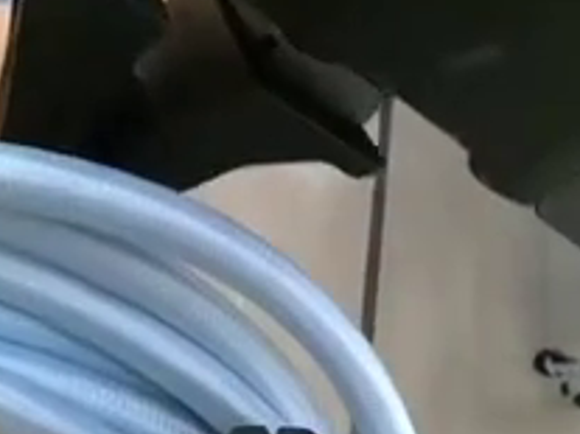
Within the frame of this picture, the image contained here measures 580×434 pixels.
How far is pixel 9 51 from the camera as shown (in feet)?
0.462

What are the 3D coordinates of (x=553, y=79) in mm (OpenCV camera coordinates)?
(24, -13, 90)

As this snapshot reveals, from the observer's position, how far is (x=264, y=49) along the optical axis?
0.461 feet

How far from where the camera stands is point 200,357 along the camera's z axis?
12.6 centimetres

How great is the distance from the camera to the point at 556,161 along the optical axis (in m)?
0.097

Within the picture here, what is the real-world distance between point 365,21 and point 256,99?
55 millimetres

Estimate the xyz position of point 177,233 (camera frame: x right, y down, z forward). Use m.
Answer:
(-0.015, 0.002, 0.120)

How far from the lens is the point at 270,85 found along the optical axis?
0.139m

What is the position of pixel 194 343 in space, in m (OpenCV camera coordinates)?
(-0.014, 0.018, 0.128)

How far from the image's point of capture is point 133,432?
4.87 inches

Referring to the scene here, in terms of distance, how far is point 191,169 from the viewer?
15.6 cm

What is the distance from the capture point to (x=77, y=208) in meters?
0.117

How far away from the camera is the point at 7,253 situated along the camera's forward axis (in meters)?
0.121
